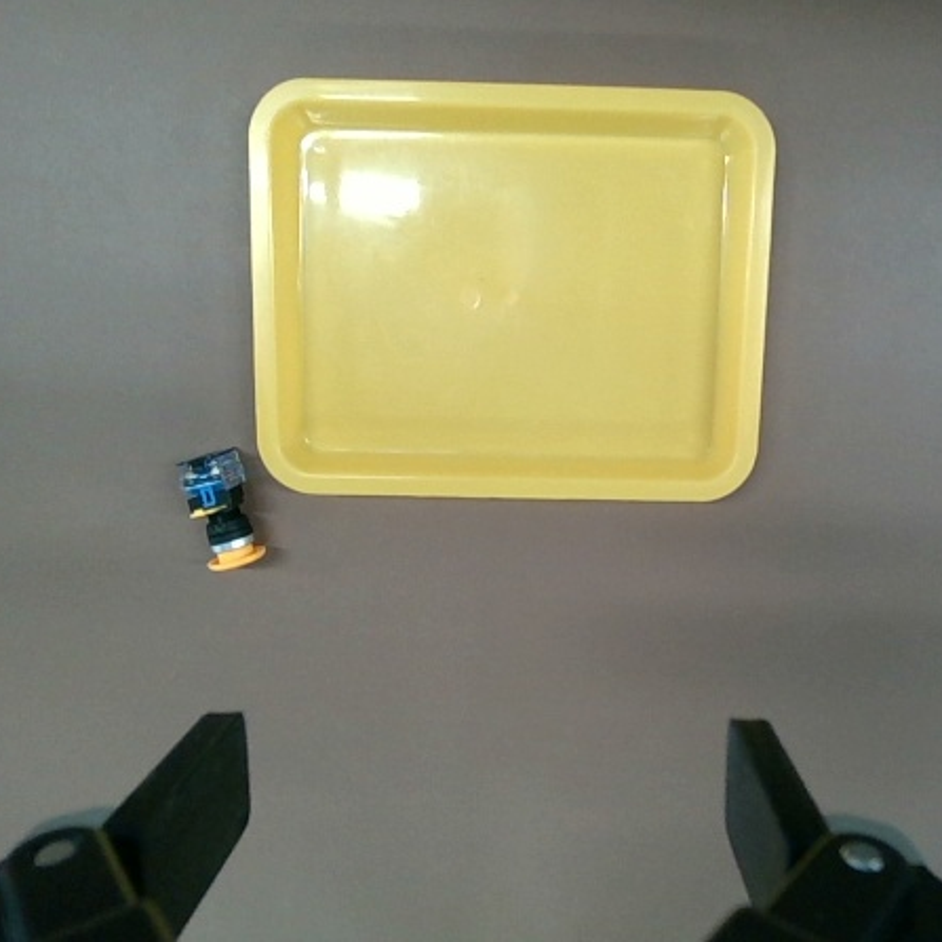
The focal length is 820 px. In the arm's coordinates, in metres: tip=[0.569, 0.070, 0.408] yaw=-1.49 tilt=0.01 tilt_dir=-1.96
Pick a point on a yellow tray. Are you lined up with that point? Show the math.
Yellow tray: pixel (513, 277)
Where the gripper would land: (524, 455)
Gap right in the picture ~ -0.006 m
Gap up in the picture ~ 0.123 m
Picture right, in the arm's axes = (cos(yaw), sin(yaw)) = (cos(-1.49), sin(-1.49)) = (0.081, -0.997)
Picture up, in the arm's axes = (-sin(yaw), cos(yaw)) = (0.997, 0.081)
Move = gap right * picture right + gap up * picture up = -0.006 * (0.081, -0.997) + 0.123 * (0.997, 0.081) = (0.122, 0.016) m
Goal = tip + move = (0.569, 0.070) + (0.122, 0.016) = (0.691, 0.086) m
Distance to move = sqrt(0.122**2 + 0.016**2) = 0.123 m
Lined up (within 0.02 m)? 0.123 >= 0.02, so no
